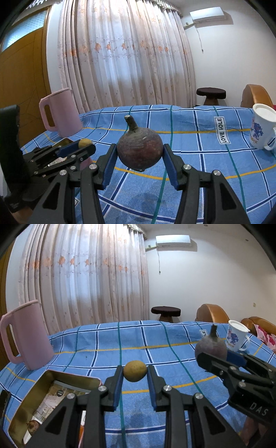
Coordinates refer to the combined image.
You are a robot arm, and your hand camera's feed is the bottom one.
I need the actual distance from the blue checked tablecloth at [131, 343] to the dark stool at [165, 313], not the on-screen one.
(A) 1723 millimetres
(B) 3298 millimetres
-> (A)
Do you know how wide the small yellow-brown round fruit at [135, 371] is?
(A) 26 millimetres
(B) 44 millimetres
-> (A)
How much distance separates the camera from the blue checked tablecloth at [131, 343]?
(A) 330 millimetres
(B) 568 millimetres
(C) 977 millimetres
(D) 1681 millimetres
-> (A)
